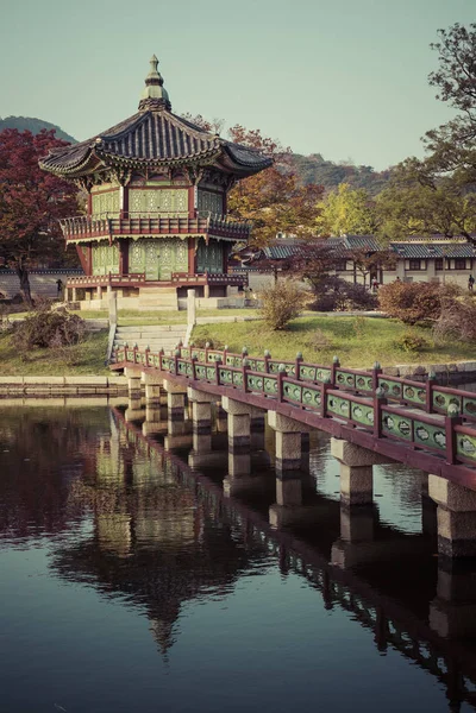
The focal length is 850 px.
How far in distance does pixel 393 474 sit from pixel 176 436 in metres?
9.65

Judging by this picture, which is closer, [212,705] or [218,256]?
[212,705]

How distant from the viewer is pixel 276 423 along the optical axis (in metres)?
23.1

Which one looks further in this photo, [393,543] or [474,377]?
[474,377]

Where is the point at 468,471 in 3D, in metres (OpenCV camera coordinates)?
(3.87, 1.93, 14.25)

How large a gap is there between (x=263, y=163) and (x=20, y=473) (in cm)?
4267

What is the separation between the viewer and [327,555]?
1688 centimetres

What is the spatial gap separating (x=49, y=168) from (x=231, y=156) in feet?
45.2

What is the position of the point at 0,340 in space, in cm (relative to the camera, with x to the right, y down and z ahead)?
(-1338, -91, 4775)

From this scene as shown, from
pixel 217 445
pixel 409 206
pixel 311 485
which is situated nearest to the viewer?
pixel 311 485

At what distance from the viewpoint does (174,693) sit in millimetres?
11172

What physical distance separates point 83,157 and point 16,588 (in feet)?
150

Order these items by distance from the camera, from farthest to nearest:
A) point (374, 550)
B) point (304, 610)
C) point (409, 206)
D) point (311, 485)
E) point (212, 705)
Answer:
point (409, 206)
point (311, 485)
point (374, 550)
point (304, 610)
point (212, 705)

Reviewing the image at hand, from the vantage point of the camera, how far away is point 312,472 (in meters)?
24.6

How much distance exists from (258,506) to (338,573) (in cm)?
526

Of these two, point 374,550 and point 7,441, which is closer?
point 374,550

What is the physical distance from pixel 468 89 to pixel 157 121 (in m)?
22.3

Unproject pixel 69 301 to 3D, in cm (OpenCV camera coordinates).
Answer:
(-1203, -395, 6050)

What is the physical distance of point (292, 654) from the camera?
1229cm

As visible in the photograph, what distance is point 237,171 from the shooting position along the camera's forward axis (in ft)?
202

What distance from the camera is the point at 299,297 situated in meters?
46.1

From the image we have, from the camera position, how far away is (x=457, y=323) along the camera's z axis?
4591 centimetres

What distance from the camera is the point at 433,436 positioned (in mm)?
15586
